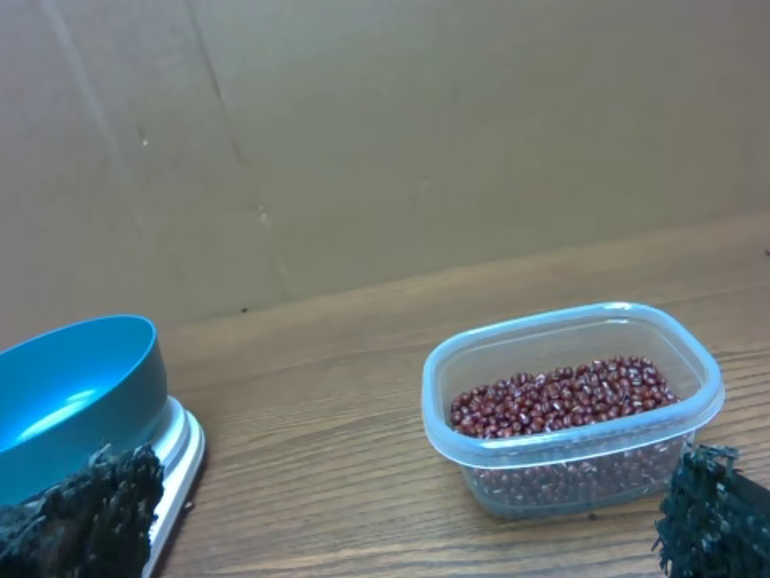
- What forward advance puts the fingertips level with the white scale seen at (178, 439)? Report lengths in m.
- 0.223 m
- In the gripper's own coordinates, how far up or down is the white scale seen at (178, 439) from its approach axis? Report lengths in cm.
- 18.5 cm down
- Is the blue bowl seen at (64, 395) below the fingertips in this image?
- no
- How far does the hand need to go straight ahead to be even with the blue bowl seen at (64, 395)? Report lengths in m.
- 0.272 m
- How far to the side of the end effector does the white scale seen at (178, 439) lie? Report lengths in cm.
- 17.6 cm to the left
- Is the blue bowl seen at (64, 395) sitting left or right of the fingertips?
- left
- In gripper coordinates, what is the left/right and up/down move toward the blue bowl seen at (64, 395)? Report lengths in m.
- 0.291 m to the left / 0.184 m down
